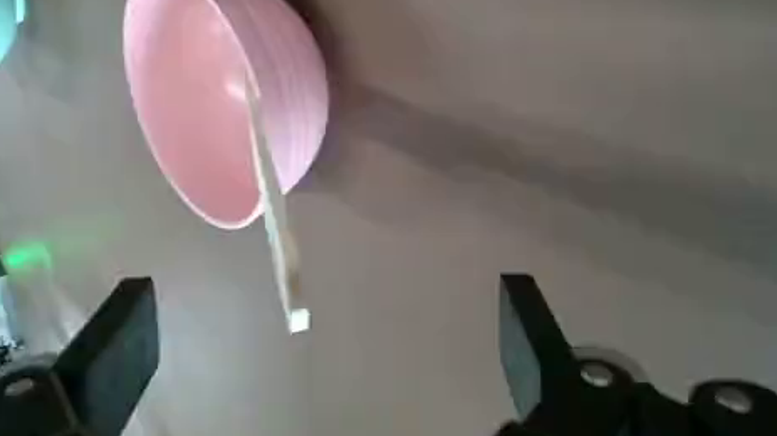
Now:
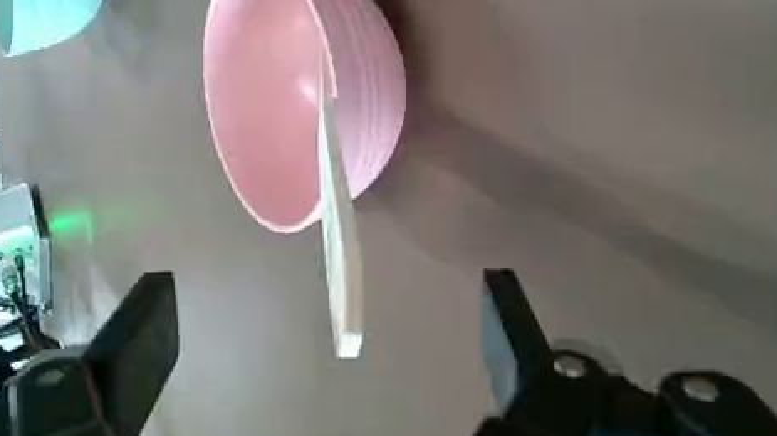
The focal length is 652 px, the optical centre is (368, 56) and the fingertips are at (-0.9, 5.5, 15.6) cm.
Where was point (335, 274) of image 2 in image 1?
[277, 257]
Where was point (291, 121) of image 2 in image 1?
[224, 122]
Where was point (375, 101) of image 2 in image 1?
[297, 92]
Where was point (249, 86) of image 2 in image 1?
[177, 96]
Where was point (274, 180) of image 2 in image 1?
[217, 180]
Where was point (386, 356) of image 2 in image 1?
[347, 331]
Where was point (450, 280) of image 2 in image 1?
[398, 245]
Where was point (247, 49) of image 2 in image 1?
[168, 61]
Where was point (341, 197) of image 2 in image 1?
[271, 186]
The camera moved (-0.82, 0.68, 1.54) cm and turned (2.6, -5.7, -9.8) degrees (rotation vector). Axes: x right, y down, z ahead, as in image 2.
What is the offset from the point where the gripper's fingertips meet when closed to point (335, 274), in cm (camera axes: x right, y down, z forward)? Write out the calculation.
Match in image 1: (277, 257)
Lens distortion: small
Corrected for the turn = (277, 257) rotated by (-2.6, 5.7, 9.8) degrees = (306, 274)
Shift in x = 306 − 335 = -29 px
Pixels from centre = 306 − 368 = -62 px
Depth = (focal length × move right − pixels from centre × move ahead) / shift = (652 × (-0.82) − (-62) × 1.54) / (-29) = (-534.64 − (-95.48)) / (-29) = -439.16 / (-29) = 15.1 cm
Right of the camera = (x − centre x) × depth / focal length = (335 − 368) × 15.1 / 652 = -0.8 cm
Down from the camera = (y − centre y) × depth / focal length = (274 − 56) × 15.1 / 652 = 5.0 cm
Offset = (right, down, depth) − fingertips = (-0.8, 5.0, 15.1) − (-0.9, 5.5, 15.6) = (0.1, -0.5, -0.5) cm
Is that point where the fingertips would close? yes
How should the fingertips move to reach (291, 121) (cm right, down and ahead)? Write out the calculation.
Match in image 1: (224, 122)
Lens distortion: small
Corrected for the turn = (224, 122) rotated by (-2.6, 5.7, 9.8) degrees = (279, 131)
Shift in x = 279 − 291 = -12 px
Pixels from centre = 279 − 368 = -89 px
Depth = (focal length × move right − pixels from centre × move ahead) / shift = (652 × (-0.82) − (-89) × 1.54) / (-12) = (-534.64 − (-137.06)) / (-12) = -397.58 / (-12) = 33.1 cm
Right of the camera = (x − centre x) × depth / focal length = (291 − 368) × 33.1 / 652 = -3.9 cm
Down from the camera = (y − centre y) × depth / focal length = (121 − 56) × 33.1 / 652 = 3.3 cm
Offset = (right, down, depth) − fingertips = (-3.9, 3.3, 33.1) − (-0.9, 5.5, 15.6) = (-3.0, -2.2, 17.5) cm
Is that point where the fingertips would close? no
